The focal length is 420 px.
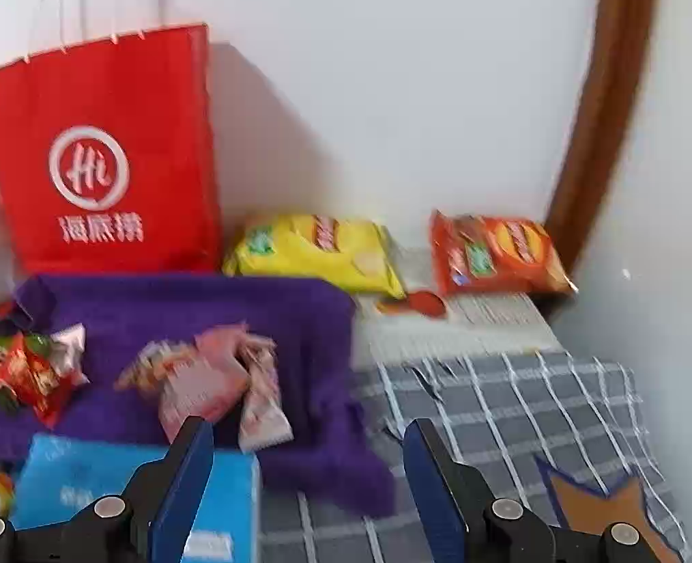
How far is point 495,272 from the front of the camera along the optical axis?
482 millimetres

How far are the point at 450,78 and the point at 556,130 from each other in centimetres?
17.2

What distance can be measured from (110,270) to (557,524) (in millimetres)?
477

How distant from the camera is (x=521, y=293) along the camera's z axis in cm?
50.7

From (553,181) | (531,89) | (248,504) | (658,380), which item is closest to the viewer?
(248,504)

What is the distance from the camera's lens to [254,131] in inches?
17.47

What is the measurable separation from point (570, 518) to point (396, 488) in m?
0.15

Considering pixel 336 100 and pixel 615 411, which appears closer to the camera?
pixel 615 411

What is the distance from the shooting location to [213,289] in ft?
1.32

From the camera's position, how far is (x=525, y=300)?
50.5cm

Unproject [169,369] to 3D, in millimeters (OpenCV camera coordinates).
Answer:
(-125, 62, 277)

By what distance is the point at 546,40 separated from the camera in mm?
410

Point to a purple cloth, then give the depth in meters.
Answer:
(178, 311), 0.394 meters

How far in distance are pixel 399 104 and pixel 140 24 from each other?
0.30 metres

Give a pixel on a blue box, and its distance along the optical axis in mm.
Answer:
(82,476), 190 mm

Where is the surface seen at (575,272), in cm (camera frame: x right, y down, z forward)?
(34.0, -2.0, 55.8)

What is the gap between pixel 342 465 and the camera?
255 mm

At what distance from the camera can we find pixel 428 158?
0.50m

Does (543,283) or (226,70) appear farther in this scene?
(543,283)
